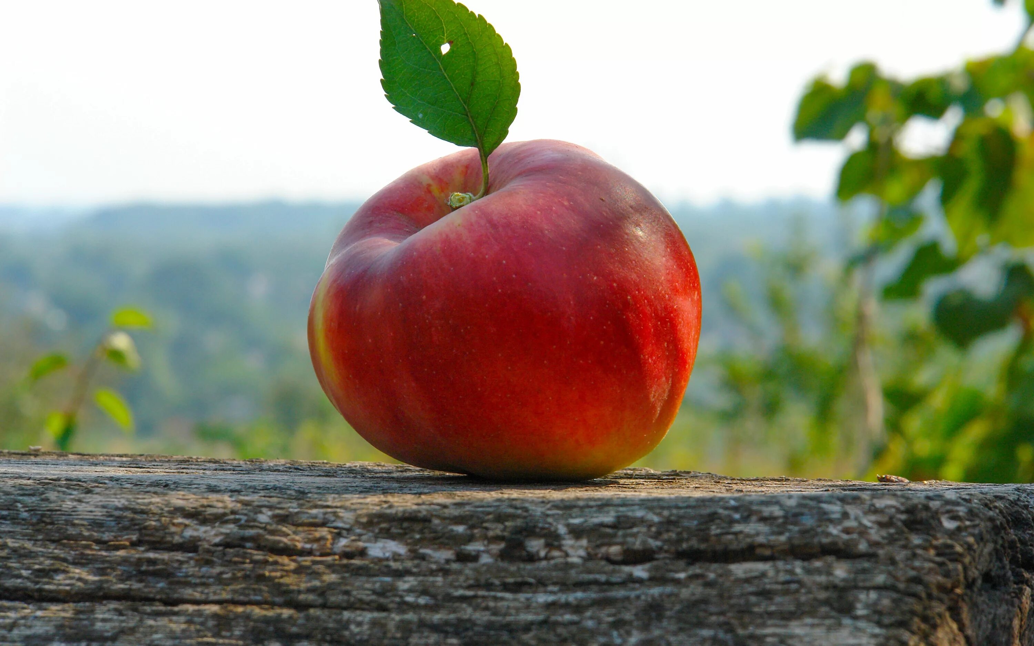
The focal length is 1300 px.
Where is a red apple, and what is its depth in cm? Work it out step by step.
Pixel: (510, 317)
Edge pixels: (311, 327), (699, 308)
Apparent span = √((699 - 311)² + (327 - 308)²) = 388 px
Actual span ≈ 8.0 cm
Depth = focal length · actual span / apparent span = 1300 · 8.0 / 388 = 26.8 cm
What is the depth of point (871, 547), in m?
0.228
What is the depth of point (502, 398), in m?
0.265
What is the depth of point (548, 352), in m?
0.264
